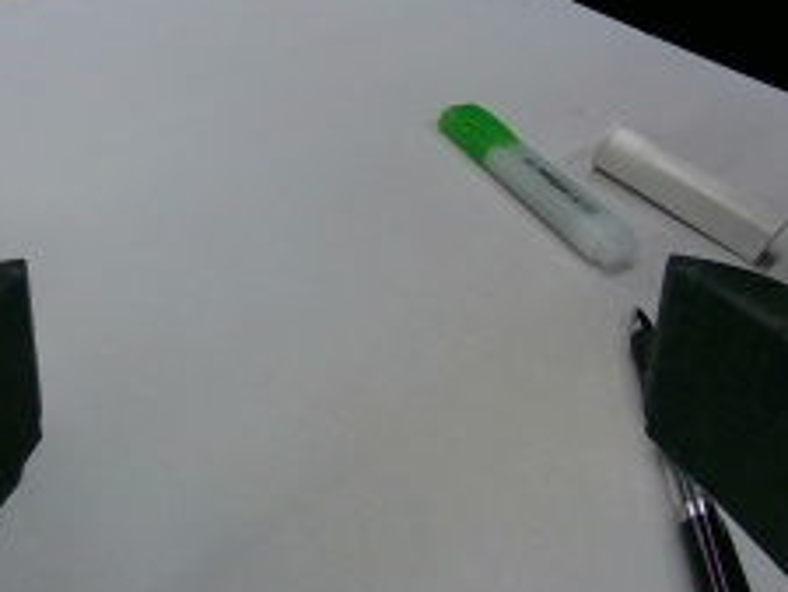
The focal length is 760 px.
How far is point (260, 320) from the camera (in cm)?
28.1
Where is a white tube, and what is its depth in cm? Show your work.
Pixel: (684, 190)
Edges: (603, 141), (773, 245)
Size in pixels = √((773 - 603)² + (245 - 141)²) = 199 px
Real size ≈ 8.9 cm
Depth = focal length × real size / size in pixels = 760 × 8.9 / 199 = 34.0 cm
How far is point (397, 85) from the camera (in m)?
0.44
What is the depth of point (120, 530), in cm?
21.1
